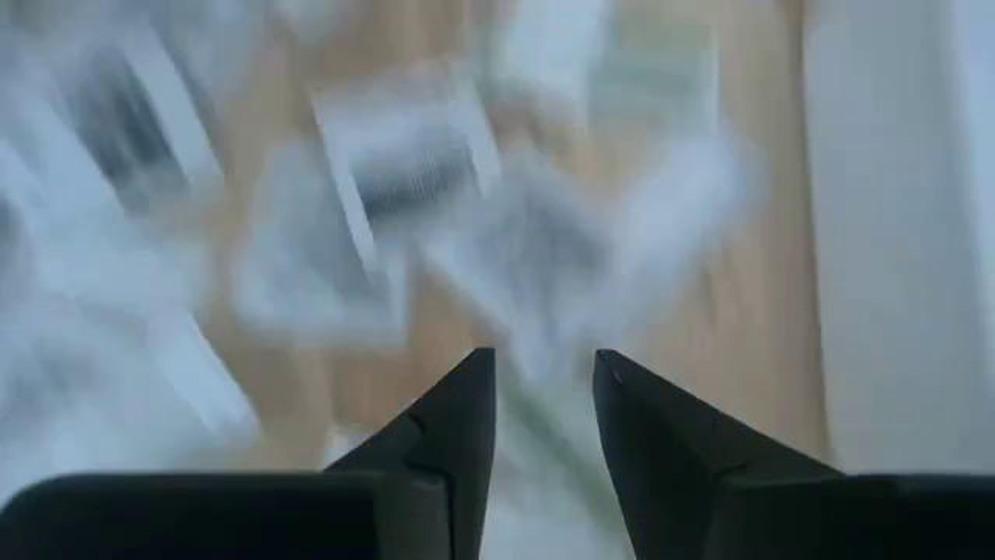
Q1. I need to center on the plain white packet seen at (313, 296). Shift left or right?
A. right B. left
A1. B

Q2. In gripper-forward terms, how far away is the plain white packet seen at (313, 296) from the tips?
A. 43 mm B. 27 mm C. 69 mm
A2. A

